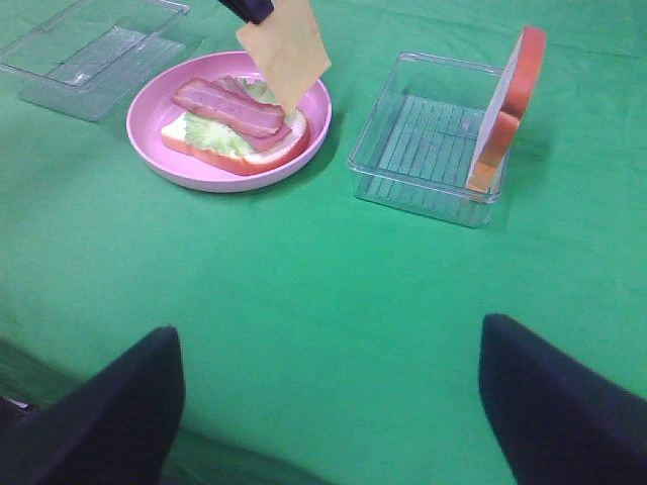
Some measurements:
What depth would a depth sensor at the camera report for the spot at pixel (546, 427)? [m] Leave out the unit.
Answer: 0.091
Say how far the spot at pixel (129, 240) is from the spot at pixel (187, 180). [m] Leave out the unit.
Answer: 0.073
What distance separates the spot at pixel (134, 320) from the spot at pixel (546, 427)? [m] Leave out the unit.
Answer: 0.359
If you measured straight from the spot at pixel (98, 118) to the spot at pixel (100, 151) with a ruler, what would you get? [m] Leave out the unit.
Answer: 0.052
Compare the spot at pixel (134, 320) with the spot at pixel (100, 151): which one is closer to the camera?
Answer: spot at pixel (134, 320)
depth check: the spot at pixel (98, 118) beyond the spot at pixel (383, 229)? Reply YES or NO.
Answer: YES
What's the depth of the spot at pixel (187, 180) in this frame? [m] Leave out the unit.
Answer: 0.460
